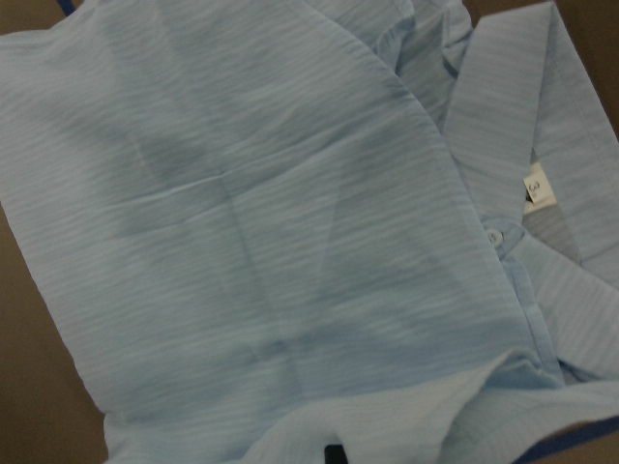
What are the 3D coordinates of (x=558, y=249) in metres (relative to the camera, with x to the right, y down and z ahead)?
(0.145, 0.011, 0.261)

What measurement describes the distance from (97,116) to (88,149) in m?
0.025

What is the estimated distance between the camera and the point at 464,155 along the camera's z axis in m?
0.268

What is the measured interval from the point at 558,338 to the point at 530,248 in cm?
5.6

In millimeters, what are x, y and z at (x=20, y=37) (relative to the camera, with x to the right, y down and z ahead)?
(-215, -144, 330)

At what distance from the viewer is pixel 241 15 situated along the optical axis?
0.288 meters

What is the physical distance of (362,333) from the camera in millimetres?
288

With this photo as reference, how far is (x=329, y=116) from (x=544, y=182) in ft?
0.437

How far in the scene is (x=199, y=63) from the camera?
0.974 feet

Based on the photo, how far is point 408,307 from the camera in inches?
11.13

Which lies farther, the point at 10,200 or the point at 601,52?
the point at 10,200

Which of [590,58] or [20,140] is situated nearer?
[590,58]

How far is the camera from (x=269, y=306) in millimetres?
302

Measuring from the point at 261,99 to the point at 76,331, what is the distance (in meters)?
0.228

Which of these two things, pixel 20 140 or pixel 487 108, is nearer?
pixel 487 108

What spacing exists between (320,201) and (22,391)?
30.6cm

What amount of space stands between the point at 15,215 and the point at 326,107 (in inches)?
10.27

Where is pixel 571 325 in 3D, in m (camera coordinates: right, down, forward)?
(0.153, 0.056, 0.263)

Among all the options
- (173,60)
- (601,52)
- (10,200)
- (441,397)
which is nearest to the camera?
(441,397)

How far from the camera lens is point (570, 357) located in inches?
10.35

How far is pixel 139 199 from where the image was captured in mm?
320

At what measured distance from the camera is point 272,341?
30.3 centimetres

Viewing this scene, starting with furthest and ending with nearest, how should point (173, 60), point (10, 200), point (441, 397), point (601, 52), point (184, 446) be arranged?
point (10, 200), point (184, 446), point (173, 60), point (601, 52), point (441, 397)
